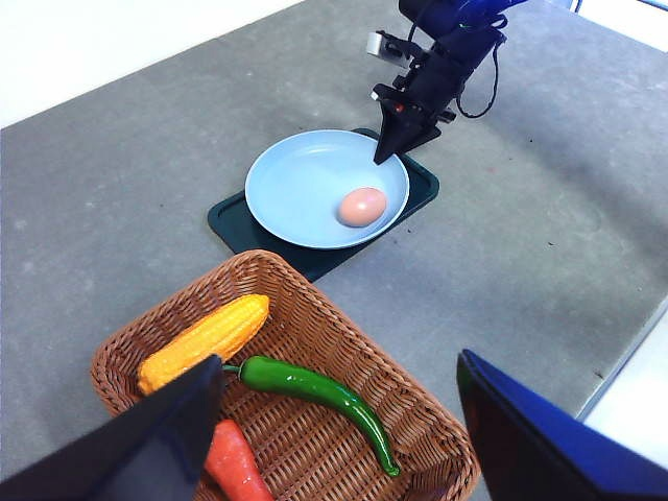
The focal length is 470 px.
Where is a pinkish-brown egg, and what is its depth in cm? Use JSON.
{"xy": [362, 205], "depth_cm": 55.6}
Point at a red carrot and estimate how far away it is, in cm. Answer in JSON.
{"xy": [235, 463], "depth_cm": 37.5}
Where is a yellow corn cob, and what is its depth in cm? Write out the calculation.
Pixel: (204, 338)
Edges: (139, 389), (269, 302)
Apparent size = √((269 - 139)² + (389 - 302)²) = 156 px
Actual size ≈ 13.6 cm
Depth = focal length × actual size / apparent size = 470 × 13.6 / 156 = 41.0 cm
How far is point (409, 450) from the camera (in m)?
0.41
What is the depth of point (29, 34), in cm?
64.1
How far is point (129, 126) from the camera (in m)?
0.70
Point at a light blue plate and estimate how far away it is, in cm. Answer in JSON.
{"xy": [297, 183], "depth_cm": 62.3}
